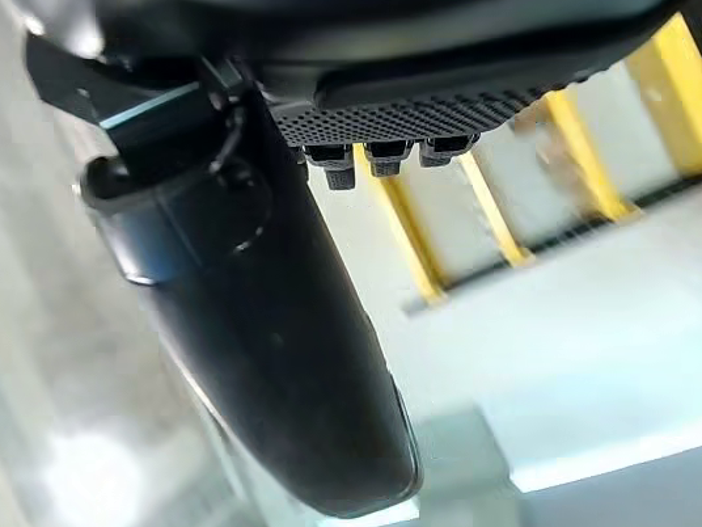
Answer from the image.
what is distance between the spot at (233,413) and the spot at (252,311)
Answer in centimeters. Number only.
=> 2.5
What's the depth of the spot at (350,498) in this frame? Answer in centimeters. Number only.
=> 9.3
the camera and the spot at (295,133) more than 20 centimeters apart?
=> No
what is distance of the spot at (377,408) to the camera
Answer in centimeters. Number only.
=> 8.8
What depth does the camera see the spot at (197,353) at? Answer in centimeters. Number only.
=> 6.7
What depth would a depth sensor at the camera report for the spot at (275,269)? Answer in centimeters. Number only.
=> 6.4
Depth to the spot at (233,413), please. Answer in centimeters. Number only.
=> 7.5
